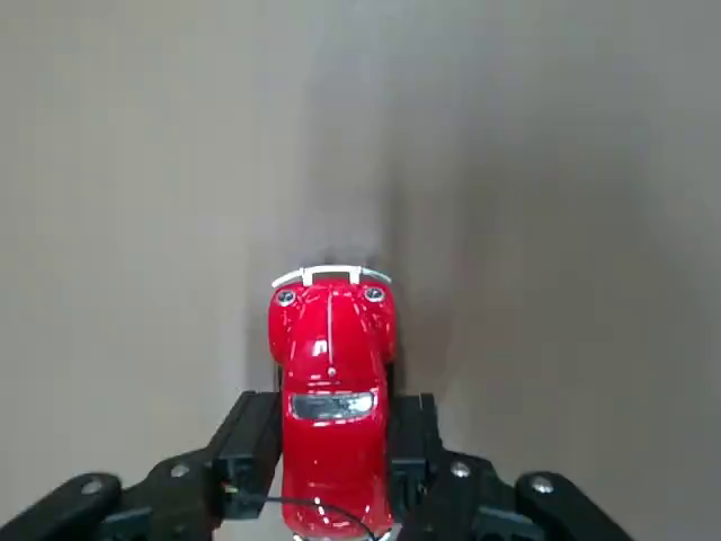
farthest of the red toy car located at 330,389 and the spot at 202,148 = The spot at 202,148.
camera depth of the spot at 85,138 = 19.2cm.
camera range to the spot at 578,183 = 16.9cm.
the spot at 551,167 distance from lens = 17.0cm.
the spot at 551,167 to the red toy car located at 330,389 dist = 12.1cm.
